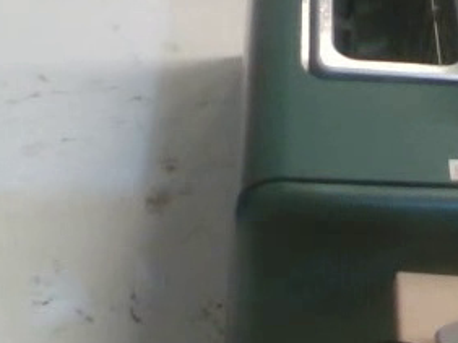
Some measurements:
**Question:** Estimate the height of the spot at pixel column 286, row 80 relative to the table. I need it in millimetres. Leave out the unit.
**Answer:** 159

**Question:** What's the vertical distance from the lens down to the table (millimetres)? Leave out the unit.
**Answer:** 333

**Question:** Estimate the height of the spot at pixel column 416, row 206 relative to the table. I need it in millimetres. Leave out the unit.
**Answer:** 156

